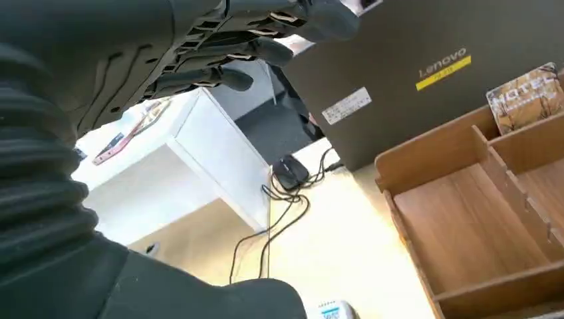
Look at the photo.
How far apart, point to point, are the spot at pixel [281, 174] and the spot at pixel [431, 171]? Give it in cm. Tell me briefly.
My estimate is 28.0 cm.

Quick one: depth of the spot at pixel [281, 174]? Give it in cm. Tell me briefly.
I'd estimate 56.1 cm.

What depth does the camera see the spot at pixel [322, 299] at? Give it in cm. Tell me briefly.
Maybe 35.2 cm.

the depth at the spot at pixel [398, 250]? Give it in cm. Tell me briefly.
The camera is 34.5 cm from the spot at pixel [398, 250].

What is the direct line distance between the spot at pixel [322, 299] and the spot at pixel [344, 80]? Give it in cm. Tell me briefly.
It's about 27.2 cm.

